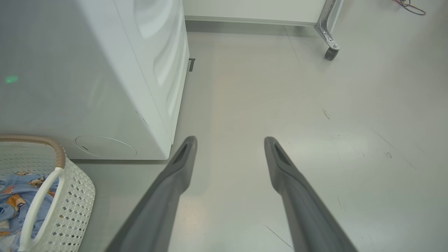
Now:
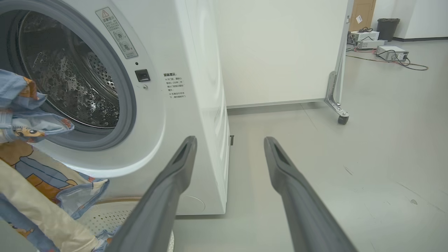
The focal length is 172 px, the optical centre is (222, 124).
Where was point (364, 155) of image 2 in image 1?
[346, 98]
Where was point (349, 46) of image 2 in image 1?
out of view
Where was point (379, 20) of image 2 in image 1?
out of view
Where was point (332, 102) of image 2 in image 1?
[324, 30]
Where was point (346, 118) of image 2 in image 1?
[336, 52]
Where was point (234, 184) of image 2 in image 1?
[186, 122]
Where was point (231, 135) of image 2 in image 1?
[191, 59]
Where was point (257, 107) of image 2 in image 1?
[231, 27]
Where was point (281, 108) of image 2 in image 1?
[260, 31]
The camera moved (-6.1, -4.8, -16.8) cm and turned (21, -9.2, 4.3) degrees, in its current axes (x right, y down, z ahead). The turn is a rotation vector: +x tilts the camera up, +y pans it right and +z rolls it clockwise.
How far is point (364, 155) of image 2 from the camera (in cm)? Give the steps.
Match in image 1: (346, 98)
Lens distortion: too large to triangulate
Estimated depth ≈ 65.5 cm
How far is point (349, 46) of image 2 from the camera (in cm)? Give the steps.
Match in image 1: out of view, so can't triangulate
Estimated depth ≈ 210.5 cm
